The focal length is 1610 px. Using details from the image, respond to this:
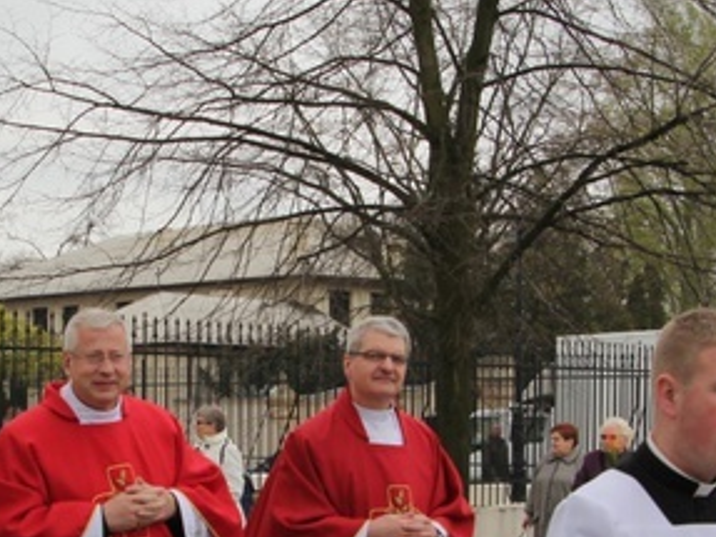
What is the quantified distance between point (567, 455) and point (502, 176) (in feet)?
8.62

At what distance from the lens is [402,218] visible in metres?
14.5

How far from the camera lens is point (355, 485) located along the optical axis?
19.9ft

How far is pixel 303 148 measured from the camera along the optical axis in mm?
14452

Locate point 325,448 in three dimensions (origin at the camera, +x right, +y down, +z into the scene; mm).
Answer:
(-123, 684, 6097)

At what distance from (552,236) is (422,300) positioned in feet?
8.61

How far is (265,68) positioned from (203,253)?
2.18 metres

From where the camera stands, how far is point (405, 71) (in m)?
15.1

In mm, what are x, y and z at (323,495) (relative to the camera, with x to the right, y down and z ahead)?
(-132, 858, 6038)

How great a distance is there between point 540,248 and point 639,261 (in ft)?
4.49

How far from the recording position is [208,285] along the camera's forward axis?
15838 mm

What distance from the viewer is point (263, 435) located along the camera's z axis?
17.9 meters

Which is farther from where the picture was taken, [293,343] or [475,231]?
[293,343]

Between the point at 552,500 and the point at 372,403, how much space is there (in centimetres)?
924

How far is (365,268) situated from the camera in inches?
679

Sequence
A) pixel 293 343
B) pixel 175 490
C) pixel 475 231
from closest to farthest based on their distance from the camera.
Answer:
1. pixel 175 490
2. pixel 475 231
3. pixel 293 343

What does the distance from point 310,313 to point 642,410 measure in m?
6.81

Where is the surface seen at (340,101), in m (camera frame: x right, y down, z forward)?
(-0.16, -1.48, 14.43)

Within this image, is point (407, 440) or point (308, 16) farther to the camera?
point (308, 16)

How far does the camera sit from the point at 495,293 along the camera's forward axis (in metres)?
16.3

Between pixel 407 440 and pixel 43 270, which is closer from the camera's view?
pixel 407 440

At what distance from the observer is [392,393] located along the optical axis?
20.2ft

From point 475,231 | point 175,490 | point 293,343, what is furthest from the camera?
point 293,343
